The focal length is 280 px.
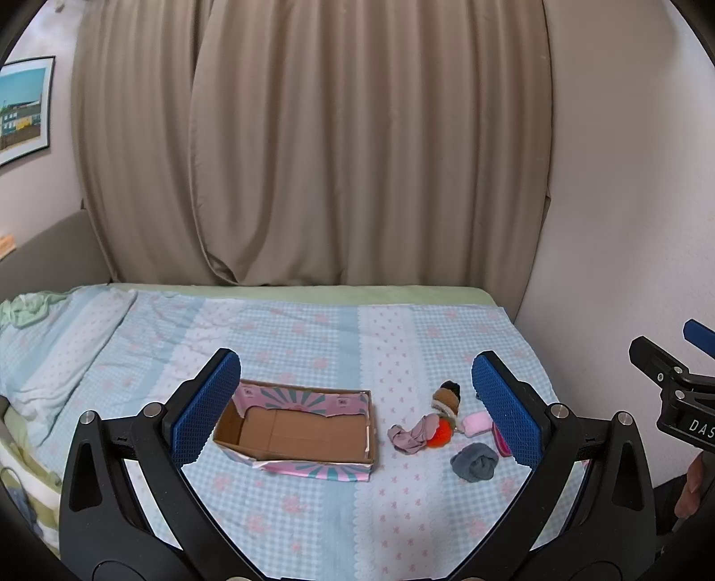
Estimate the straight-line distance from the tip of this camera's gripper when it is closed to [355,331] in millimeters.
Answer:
745

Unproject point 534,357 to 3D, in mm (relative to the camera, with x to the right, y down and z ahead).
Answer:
(551, 251, 699)

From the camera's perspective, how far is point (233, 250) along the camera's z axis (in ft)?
3.249

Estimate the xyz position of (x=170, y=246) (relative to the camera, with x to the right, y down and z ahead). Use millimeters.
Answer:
(-835, -138, 1019)

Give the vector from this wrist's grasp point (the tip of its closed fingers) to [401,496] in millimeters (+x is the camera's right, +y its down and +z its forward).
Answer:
(86, 390, 270)

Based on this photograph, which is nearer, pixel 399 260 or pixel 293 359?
pixel 293 359

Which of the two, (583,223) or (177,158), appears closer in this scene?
(583,223)

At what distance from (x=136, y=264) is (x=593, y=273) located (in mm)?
1890

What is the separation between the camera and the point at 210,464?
431 millimetres

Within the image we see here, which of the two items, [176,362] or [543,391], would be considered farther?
[176,362]

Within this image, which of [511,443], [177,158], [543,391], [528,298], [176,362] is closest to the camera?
[511,443]

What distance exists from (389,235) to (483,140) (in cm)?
51.8

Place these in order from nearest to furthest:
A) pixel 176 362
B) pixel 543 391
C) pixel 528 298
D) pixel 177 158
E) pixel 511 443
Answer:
1. pixel 511 443
2. pixel 543 391
3. pixel 176 362
4. pixel 177 158
5. pixel 528 298

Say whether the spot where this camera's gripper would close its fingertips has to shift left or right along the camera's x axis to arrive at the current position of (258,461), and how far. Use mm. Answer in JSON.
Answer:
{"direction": "left", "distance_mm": 188}

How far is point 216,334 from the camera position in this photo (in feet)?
2.706

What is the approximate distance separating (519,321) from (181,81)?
1773 mm

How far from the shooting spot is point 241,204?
92.5 centimetres

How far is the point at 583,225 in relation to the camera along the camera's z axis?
2.113ft

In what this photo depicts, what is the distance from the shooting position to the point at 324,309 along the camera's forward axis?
965mm

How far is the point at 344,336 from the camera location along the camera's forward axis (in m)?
0.844

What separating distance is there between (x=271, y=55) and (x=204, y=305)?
3.146 feet

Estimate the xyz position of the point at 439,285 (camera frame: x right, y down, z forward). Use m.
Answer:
(0.352, 0.038, 1.143)

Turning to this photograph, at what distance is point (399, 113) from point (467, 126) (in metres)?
0.240

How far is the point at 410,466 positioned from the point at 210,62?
4.384 feet

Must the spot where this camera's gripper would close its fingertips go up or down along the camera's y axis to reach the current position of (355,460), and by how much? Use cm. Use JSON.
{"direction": "down", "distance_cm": 29.0}

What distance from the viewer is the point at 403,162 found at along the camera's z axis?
0.895m

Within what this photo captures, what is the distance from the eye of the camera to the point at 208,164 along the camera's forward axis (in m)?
0.830
